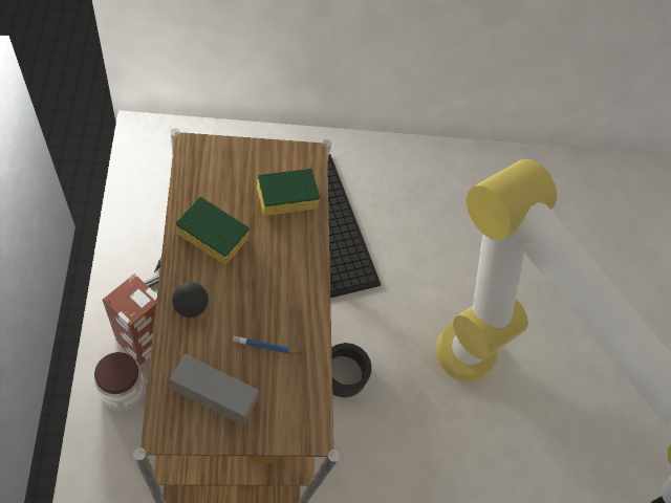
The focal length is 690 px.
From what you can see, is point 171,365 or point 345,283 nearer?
point 171,365

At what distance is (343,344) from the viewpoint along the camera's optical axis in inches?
54.71

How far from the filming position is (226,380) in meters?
0.885

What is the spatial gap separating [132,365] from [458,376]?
2.127ft

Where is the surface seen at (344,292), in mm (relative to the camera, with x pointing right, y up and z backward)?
(19, -89, -1485)

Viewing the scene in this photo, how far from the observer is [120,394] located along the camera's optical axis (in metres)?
1.224

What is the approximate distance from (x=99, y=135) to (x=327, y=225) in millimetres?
1516

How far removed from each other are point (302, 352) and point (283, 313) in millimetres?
64

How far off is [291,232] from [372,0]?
579mm

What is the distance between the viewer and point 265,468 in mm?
1087

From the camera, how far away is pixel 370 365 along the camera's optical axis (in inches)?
54.21

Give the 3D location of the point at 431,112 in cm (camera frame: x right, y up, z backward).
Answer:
(23.2, 33.6, -167.0)

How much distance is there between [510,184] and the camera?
3.479 feet

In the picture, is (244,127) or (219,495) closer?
(219,495)

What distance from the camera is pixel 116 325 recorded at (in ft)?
4.136

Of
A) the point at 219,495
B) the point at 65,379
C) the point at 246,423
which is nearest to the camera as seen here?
the point at 246,423

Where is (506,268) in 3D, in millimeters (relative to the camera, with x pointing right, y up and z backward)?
(290, -29, -1167)

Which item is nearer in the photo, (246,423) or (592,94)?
(246,423)

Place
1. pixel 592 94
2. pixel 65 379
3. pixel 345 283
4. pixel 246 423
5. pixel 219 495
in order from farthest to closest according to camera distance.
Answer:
pixel 65 379, pixel 592 94, pixel 345 283, pixel 219 495, pixel 246 423

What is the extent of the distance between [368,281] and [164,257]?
599 millimetres

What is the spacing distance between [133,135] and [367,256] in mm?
616

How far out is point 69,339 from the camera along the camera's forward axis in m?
1.975

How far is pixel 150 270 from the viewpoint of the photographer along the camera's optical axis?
4.772ft
